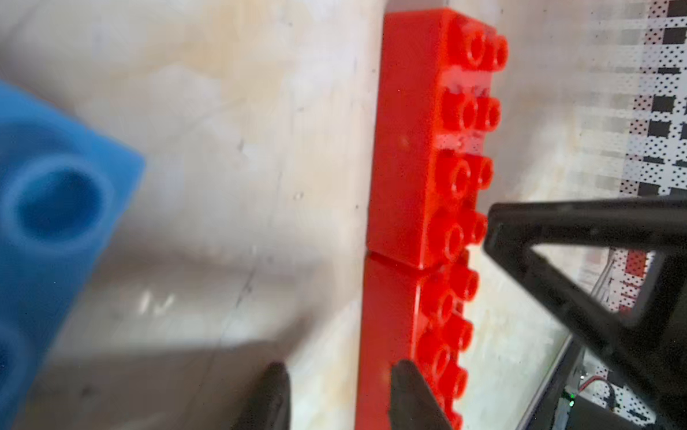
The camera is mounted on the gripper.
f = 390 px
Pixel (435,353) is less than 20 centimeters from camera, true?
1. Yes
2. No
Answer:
1
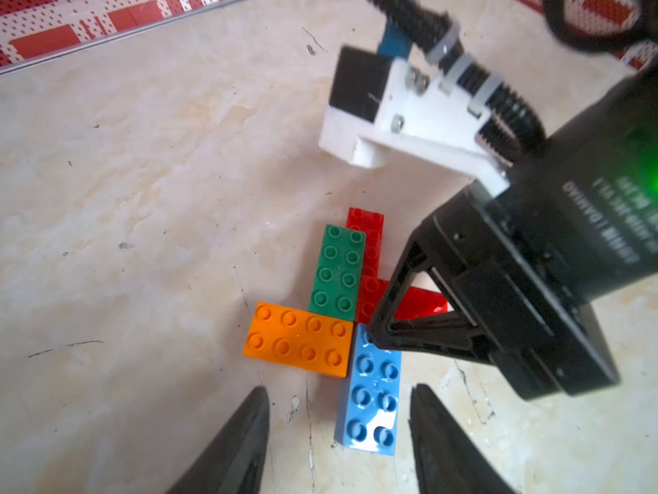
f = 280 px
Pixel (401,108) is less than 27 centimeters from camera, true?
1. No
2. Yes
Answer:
2
